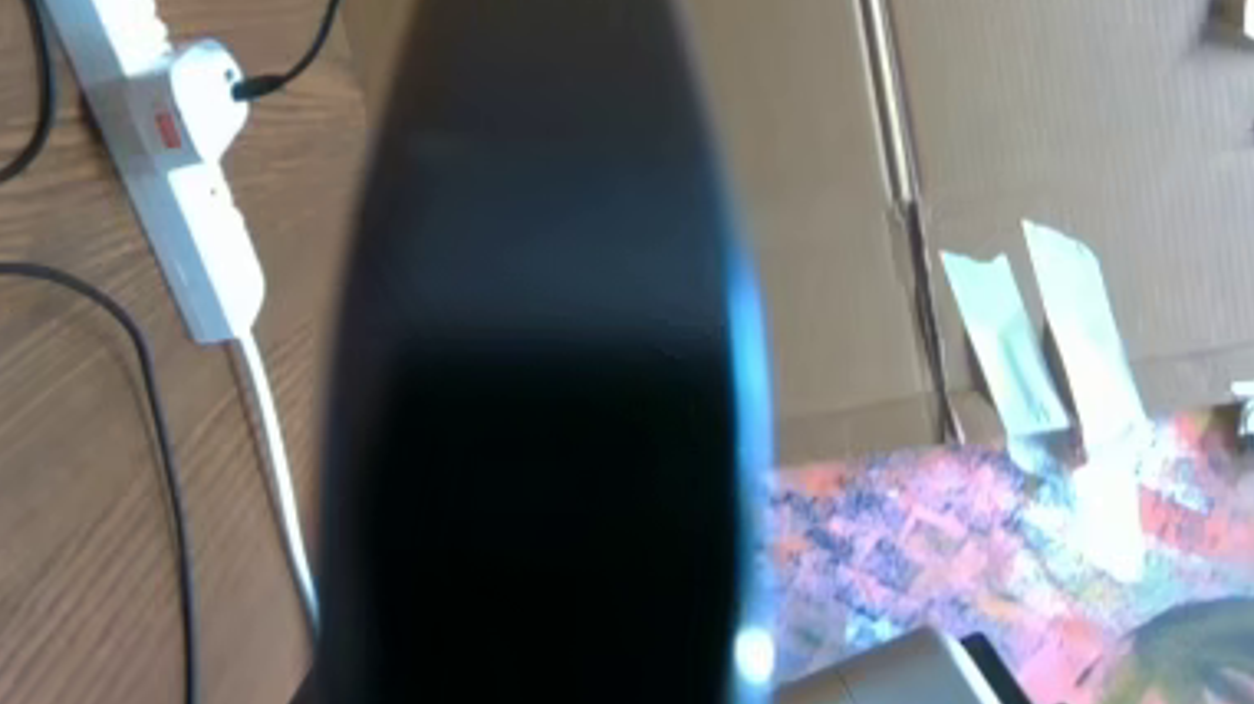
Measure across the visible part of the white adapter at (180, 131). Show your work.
Actual size ≈ 6.4 cm
Endpoints: (116, 160), (243, 105)
Apparent size = √((243 − 116)² + (160 − 105)²) = 138 px
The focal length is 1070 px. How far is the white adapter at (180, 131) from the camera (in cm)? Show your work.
Depth = focal length × actual size ÷ apparent size = 1070 × 6.4 ÷ 138 = 49.6 cm
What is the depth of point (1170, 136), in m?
0.857
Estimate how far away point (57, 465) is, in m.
0.420
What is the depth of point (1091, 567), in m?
0.941
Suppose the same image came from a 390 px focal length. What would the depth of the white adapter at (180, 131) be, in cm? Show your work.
Depth = focal length × actual size ÷ apparent size = 390 × 6.4 ÷ 138 = 18.1 cm
